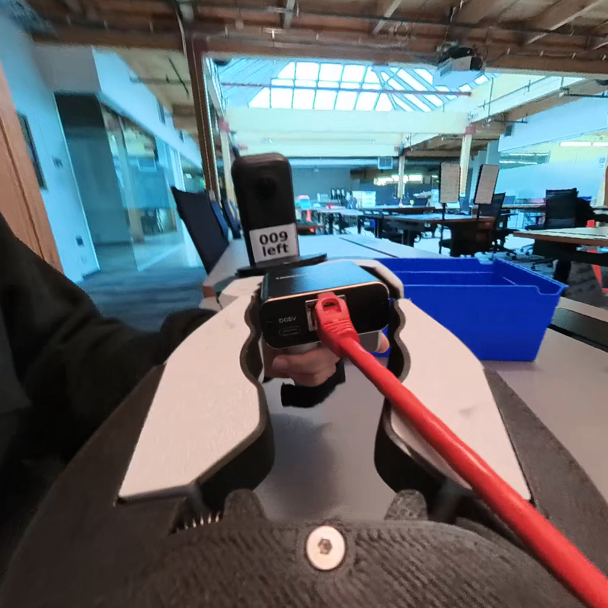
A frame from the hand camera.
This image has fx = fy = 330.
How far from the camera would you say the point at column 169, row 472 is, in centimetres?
6.4
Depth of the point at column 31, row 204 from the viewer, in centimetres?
73.4
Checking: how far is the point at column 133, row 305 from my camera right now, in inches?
135.4
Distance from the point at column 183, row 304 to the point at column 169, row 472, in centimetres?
354.4
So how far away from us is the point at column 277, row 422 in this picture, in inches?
12.1
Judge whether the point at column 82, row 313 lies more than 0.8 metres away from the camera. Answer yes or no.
no
